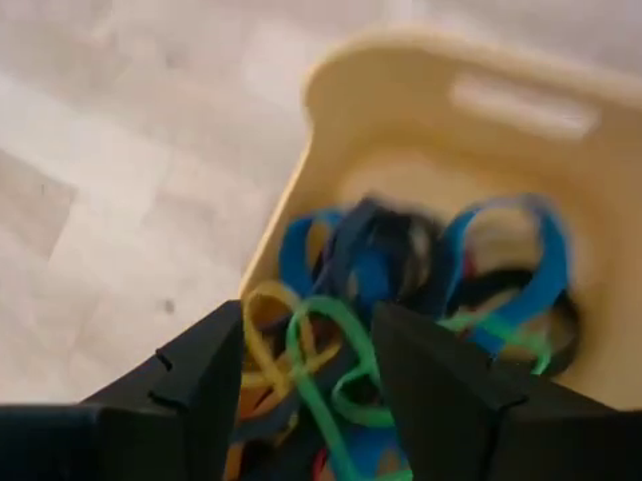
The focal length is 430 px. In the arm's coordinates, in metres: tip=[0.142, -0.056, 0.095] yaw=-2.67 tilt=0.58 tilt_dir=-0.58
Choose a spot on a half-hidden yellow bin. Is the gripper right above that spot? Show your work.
Half-hidden yellow bin: at (456, 122)
Where the gripper would land: (340, 311)
Gap right in the image ≈ 0.046 m
Gap up in the image ≈ 0.073 m
Image right, in the arm's axes = (cos(yaw), sin(yaw)) = (cos(-2.67), sin(-2.67)) = (-0.891, -0.454)
Image up, in the arm's axes = (-sin(yaw), cos(yaw)) = (0.454, -0.891)
Move = gap right × image right + gap up × image up = 0.046 × (-0.891, -0.454) + 0.073 × (0.454, -0.891) = (-0.008, -0.086) m
Target = tip + move = (0.142, -0.056) + (-0.008, -0.086) = (0.134, -0.142) m
Length of the move = √((-0.008)² + (-0.086)²) = 0.086 m
Lined up (within 0.02 m)? 0.086 ≥ 0.02, so no
